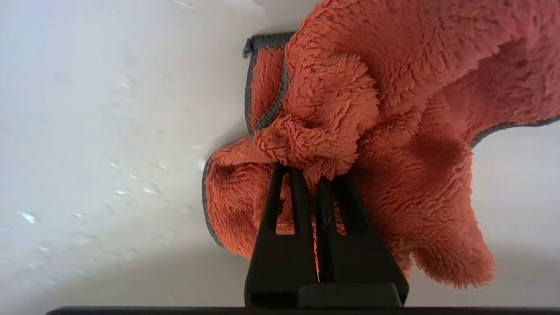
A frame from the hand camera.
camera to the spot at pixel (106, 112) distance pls 5.3 inches
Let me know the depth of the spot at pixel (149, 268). 6.4 inches
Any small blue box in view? No
